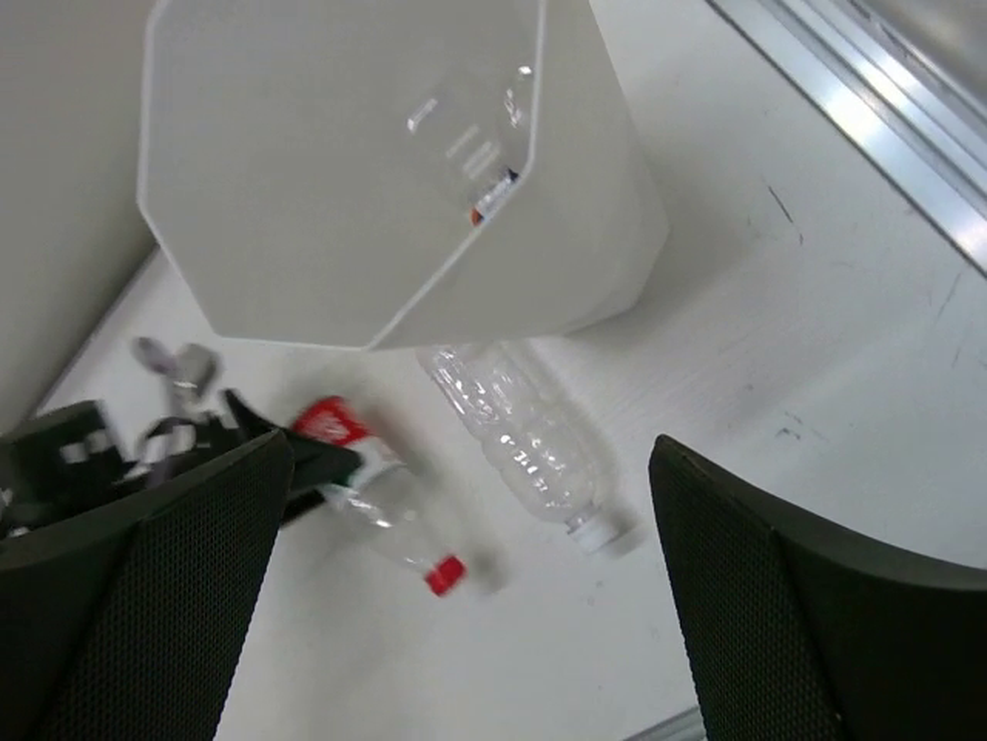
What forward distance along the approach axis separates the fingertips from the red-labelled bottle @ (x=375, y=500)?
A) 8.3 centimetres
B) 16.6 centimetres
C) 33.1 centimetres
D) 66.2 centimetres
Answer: B
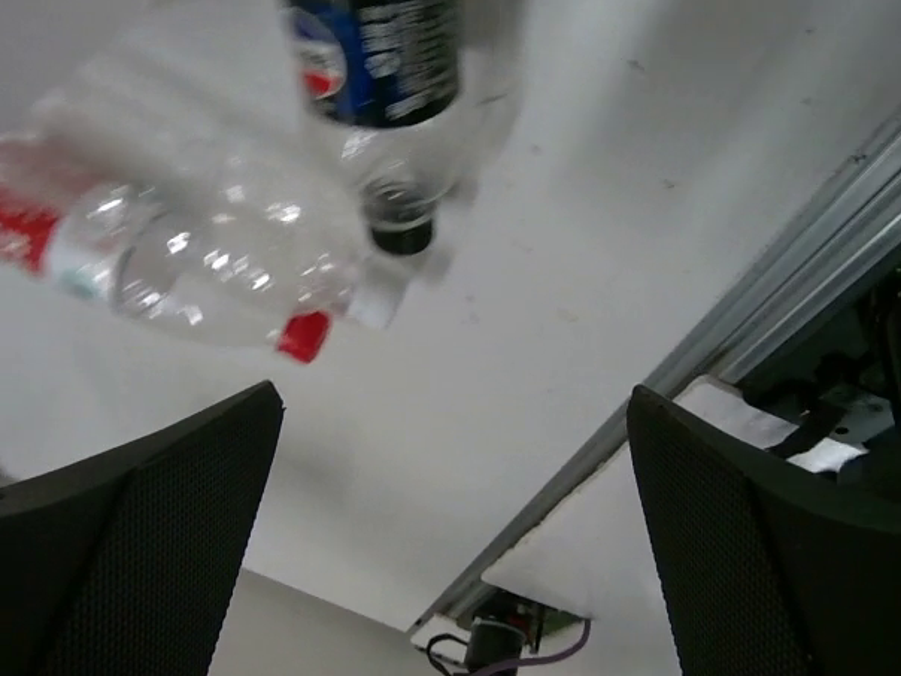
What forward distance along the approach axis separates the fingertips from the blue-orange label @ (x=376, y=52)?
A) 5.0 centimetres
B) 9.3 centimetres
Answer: B
